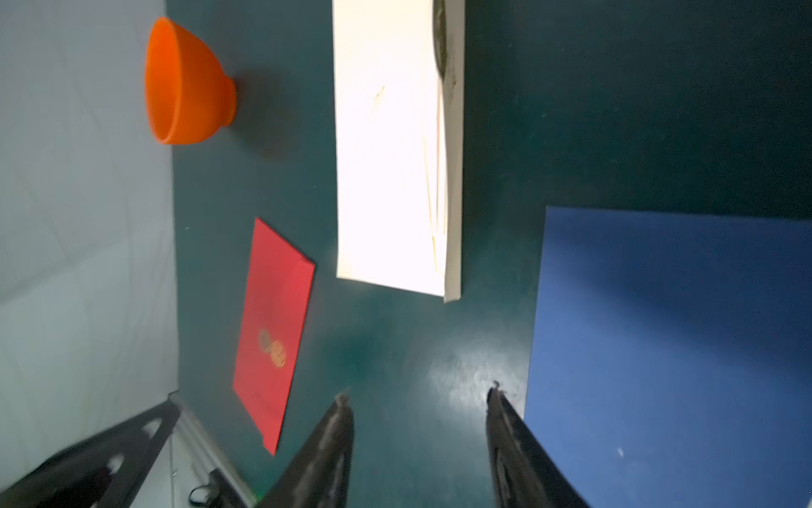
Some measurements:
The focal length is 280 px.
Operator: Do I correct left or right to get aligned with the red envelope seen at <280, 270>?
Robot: Left
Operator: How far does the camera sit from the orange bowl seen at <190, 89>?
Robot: About 0.263 meters
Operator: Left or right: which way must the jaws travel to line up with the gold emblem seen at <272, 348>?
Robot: Left
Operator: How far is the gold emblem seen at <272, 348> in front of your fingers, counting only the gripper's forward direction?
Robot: About 0.162 meters
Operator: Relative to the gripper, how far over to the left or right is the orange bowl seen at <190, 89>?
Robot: 0.210 meters left
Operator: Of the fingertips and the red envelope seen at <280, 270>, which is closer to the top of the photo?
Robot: The red envelope seen at <280, 270>
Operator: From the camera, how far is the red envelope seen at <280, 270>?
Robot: About 0.282 meters
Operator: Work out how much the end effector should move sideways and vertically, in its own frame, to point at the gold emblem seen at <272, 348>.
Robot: 0.152 meters left, then 0.133 meters down
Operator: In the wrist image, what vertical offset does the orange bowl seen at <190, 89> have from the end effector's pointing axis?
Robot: 0.094 meters up
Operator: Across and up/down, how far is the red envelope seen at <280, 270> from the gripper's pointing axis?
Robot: 0.134 meters left, then 0.055 meters down
